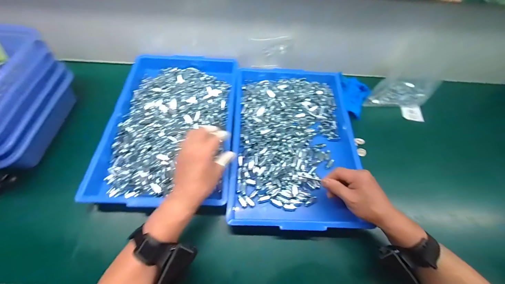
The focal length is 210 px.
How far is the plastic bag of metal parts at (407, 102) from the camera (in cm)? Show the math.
Edges: (364, 105), (441, 81)
Physical size ≈ 24.0 cm
Apparent size = √((441 - 364)² + (105 - 81)²) = 81 px
Depth = focal length · physical size / apparent size = 210 · 24.0 / 81 = 62.2 cm
